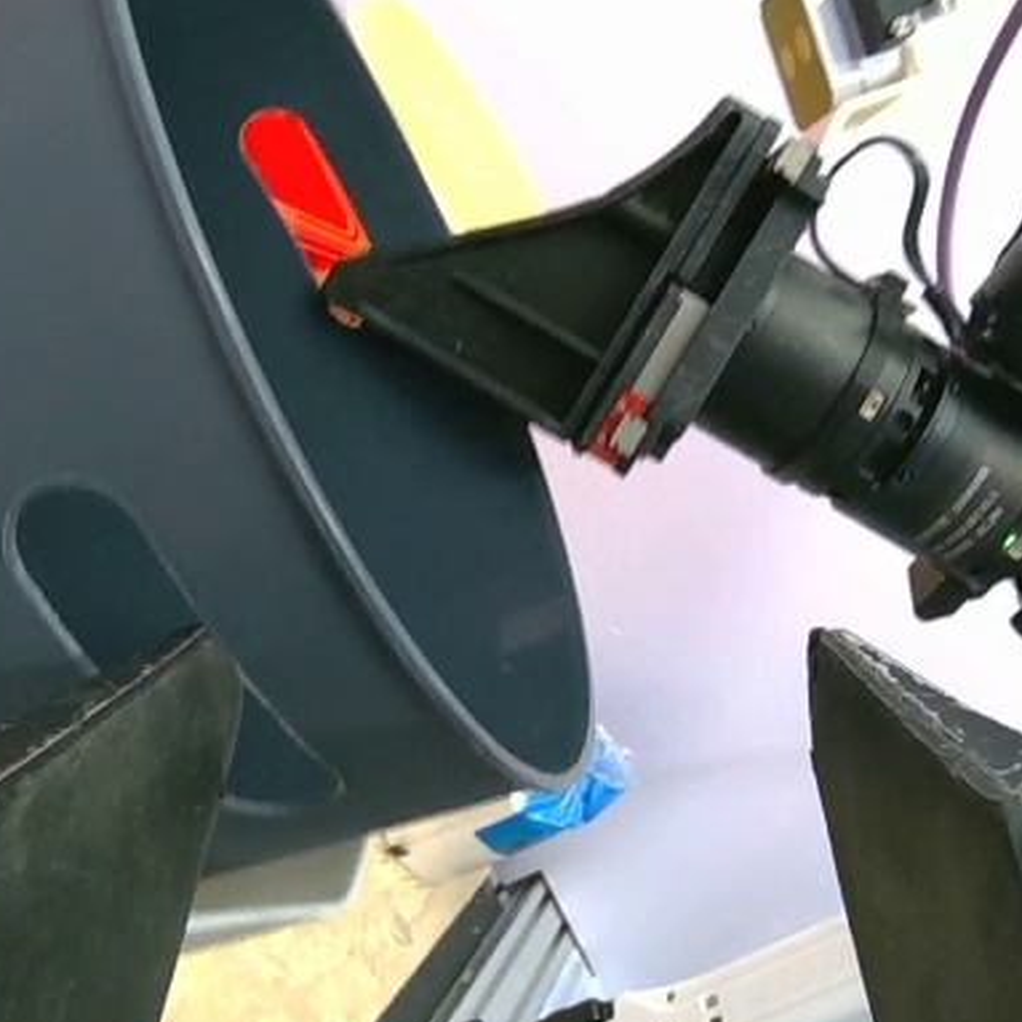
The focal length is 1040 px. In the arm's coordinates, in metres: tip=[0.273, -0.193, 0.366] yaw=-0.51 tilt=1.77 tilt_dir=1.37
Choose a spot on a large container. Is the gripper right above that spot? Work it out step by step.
Large container: at (41, 412)
Spot straight below the gripper: (392, 715)
Offset right in the picture ≈ -0.063 m
Offset up in the picture ≈ 0.002 m
Picture right, in the arm's axes = (cos(yaw), sin(yaw)) = (cos(-0.51), sin(-0.51)) = (0.873, -0.488)
Picture up, in the arm's axes = (-sin(yaw), cos(yaw)) = (0.488, 0.873)
Move = offset right × picture right + offset up × picture up = -0.063 × (0.873, -0.488) + 0.002 × (0.488, 0.873) = (-0.054, 0.032) m
Goal = tip + move = (0.273, -0.193) + (-0.054, 0.032) = (0.219, -0.161) m
Distance to move = √((-0.054)² + 0.032²) = 0.063 m
Lined up (within 0.02 m)? 0.063 ≥ 0.02, so no
